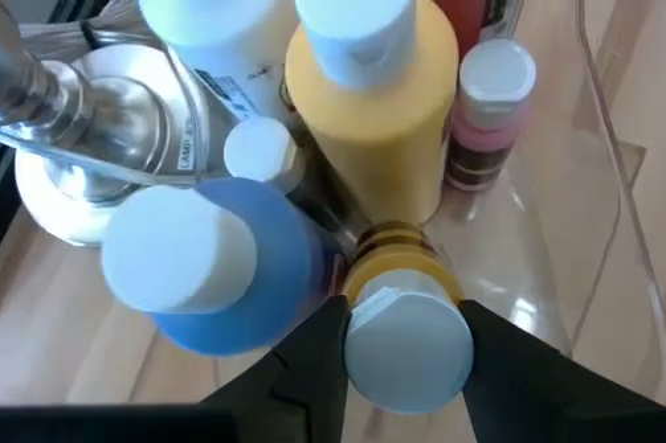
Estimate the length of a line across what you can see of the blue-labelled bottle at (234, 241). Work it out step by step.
Real size: about 4.8 cm
Endpoints: (157, 326), (281, 192)
Size in pixels = sqrt((281 - 157)^2 + (326 - 192)^2) = 183 px
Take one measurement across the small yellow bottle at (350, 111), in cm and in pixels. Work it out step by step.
Real size: about 4.3 cm
Endpoints: (298, 111), (448, 111)
Size in pixels = 448 - 298 = 150 px
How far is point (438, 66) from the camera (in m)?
0.115
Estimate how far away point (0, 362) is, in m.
0.276
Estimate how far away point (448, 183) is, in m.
0.253
